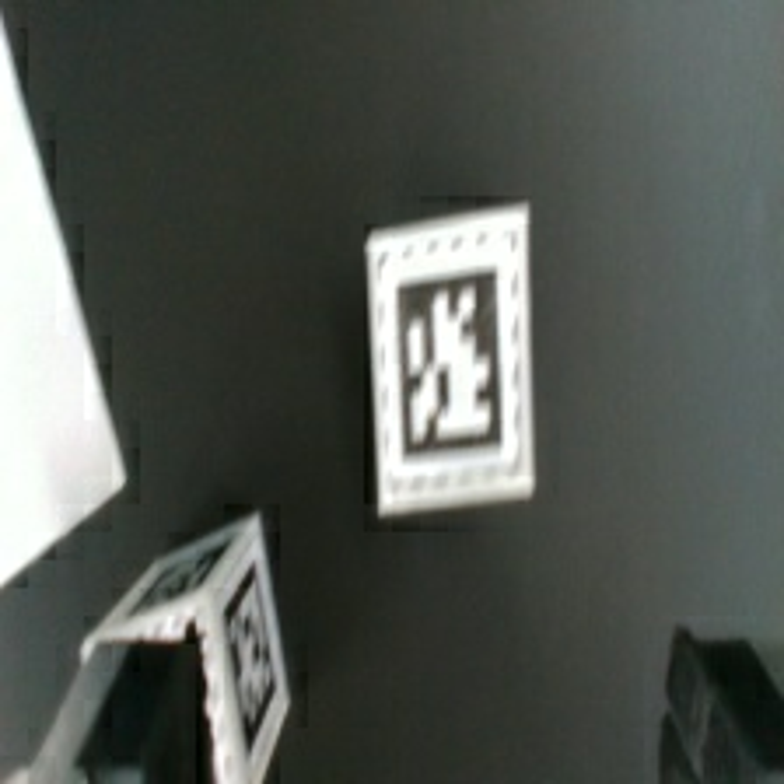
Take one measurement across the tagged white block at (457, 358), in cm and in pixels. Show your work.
Physical size ≈ 3.0 cm
Endpoints: (377, 361), (531, 356)
Size in the image = √((531 - 377)² + (361 - 356)²) = 154 px
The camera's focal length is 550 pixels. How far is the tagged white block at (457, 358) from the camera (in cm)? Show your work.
Depth = focal length × physical size / size in the image = 550 × 3.0 / 154 = 10.7 cm
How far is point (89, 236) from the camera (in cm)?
14.6
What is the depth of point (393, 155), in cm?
13.6
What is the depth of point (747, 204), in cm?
12.9
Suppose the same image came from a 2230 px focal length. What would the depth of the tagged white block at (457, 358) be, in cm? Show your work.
Depth = focal length × physical size / size in the image = 2230 × 3.0 / 154 = 43.4 cm
